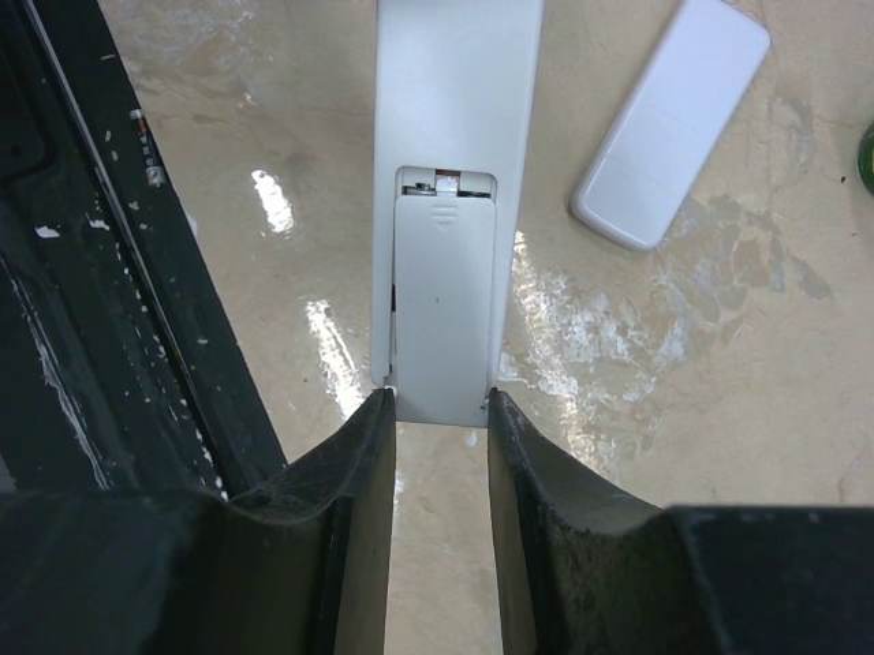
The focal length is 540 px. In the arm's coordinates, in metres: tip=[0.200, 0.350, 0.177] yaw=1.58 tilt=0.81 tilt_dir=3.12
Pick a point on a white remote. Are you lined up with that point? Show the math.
White remote: pixel (650, 157)
Going straight down, the gripper lands at: (442, 400)
Error right in the picture ≈ 0.115 m
Error up in the picture ≈ 0.105 m
Picture right, in the arm's axes = (cos(yaw), sin(yaw)) = (cos(1.58), sin(1.58)) = (-0.009, 1.000)
Picture up, in the arm's axes = (-sin(yaw), cos(yaw)) = (-1.000, -0.009)
Move = error right × picture right + error up × picture up = 0.115 × (-0.009, 1.000) + 0.105 × (-1.000, -0.009) = (-0.106, 0.114) m
Target = tip + move = (0.200, 0.350) + (-0.106, 0.114) = (0.094, 0.464) m
Length of the move = √((-0.106)² + 0.114²) = 0.156 m
Lined up (within 0.02 m)? 0.156 ≥ 0.02, so no
